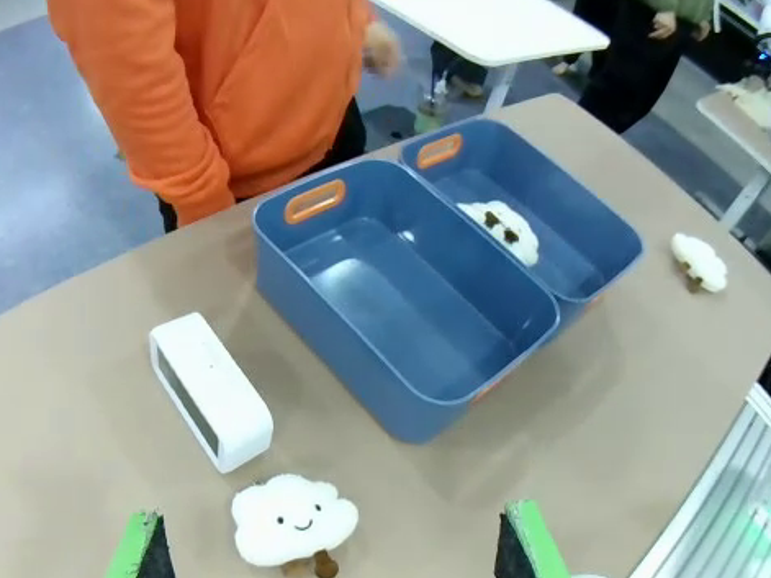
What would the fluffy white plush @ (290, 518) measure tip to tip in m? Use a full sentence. The estimated length of the fluffy white plush @ (290, 518) is 0.096 m.
